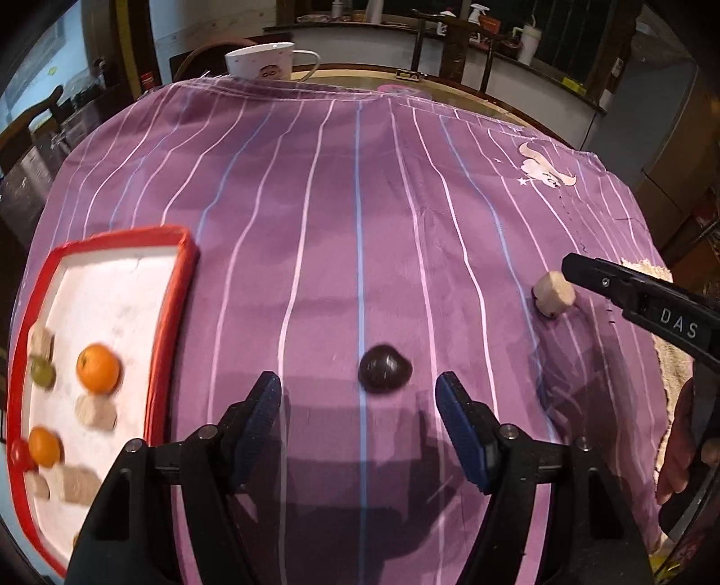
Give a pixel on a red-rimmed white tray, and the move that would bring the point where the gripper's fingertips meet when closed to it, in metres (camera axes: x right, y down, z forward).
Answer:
[173, 315], offset (-0.109, -0.027, 0.007)

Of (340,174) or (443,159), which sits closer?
(340,174)

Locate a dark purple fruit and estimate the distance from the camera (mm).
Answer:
(385, 369), 136 mm

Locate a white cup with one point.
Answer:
(266, 61)

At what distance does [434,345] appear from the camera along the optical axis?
6.40 inches

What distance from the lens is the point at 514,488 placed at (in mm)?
50

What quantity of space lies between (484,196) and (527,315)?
5.12 inches

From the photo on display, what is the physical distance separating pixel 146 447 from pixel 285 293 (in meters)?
0.12

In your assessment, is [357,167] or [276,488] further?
[357,167]

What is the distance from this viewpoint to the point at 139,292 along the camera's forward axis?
0.532 ft

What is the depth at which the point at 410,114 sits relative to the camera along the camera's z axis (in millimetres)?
317

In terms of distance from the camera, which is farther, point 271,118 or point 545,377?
point 271,118

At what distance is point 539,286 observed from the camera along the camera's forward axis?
0.18 m

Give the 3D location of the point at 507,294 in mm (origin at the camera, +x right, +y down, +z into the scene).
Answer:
(111, -6, 187)

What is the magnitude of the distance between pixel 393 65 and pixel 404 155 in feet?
4.28

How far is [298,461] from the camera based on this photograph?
12.5 cm

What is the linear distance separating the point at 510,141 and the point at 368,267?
36.0 centimetres

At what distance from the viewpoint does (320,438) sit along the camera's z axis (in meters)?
0.13

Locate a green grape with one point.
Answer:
(43, 372)

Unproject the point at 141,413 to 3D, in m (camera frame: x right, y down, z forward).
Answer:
(-0.136, 0.069, 0.123)

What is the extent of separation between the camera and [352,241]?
194 millimetres

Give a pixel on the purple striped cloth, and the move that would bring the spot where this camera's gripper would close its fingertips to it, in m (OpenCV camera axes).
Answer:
[360, 203], offset (0.002, -0.116, 0.084)
